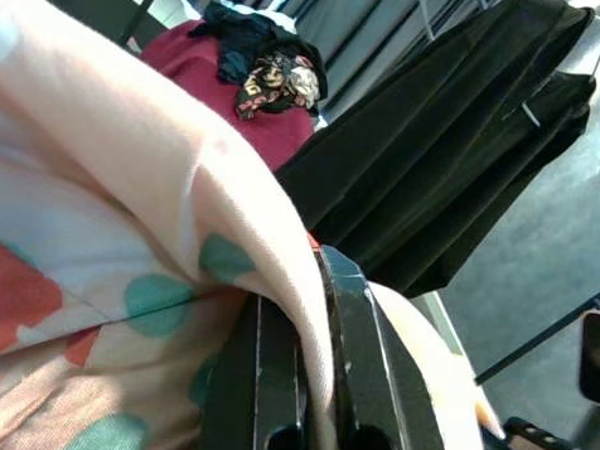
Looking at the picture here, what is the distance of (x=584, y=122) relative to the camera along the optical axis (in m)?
0.723

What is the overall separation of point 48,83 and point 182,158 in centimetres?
2.3

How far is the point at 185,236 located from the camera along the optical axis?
8.1cm

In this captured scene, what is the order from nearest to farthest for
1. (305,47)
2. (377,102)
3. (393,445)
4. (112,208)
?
(393,445) < (112,208) < (377,102) < (305,47)

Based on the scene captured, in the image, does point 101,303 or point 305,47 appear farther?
point 305,47

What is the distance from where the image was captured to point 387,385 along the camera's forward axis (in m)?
0.072

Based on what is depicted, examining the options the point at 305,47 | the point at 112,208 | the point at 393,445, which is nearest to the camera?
the point at 393,445

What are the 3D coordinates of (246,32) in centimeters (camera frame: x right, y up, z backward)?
(-12.6, 45.2, -119.5)

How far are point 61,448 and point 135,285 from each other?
0.029 m

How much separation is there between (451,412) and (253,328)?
0.050 meters

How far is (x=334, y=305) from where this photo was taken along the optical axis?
80 mm

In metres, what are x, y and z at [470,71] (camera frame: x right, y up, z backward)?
(0.177, 0.160, -0.544)

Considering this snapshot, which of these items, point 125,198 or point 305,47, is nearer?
point 125,198

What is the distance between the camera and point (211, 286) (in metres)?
0.090

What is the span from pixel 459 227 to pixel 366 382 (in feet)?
2.280

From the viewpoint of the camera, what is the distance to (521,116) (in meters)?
0.654

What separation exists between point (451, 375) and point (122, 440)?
0.231 feet

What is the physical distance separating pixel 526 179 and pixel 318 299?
72.6cm

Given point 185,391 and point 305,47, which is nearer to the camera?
point 185,391

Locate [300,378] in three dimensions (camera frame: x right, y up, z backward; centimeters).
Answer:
(0.0, -2.2, -7.3)

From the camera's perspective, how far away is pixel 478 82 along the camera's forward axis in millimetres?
551

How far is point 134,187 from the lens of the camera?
0.258ft

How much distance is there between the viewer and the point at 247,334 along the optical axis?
0.250 feet
